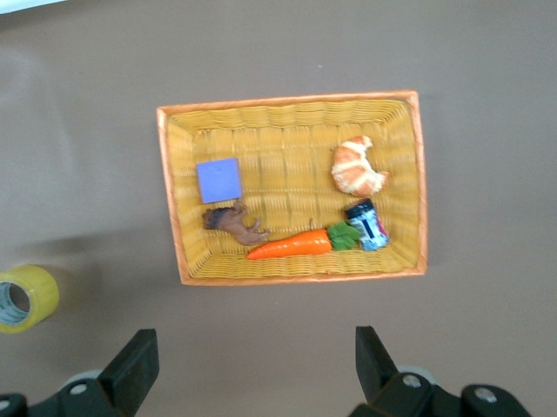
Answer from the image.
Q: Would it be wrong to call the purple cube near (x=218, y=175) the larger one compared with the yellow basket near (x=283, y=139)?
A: yes
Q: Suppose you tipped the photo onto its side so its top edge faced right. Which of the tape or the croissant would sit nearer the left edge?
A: the tape
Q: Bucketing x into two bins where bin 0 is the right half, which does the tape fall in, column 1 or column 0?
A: column 1
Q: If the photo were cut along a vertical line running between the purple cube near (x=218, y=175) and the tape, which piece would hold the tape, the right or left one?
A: left
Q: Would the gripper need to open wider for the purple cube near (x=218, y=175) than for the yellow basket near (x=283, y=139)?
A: no
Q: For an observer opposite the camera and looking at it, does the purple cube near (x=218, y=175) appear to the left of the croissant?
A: no
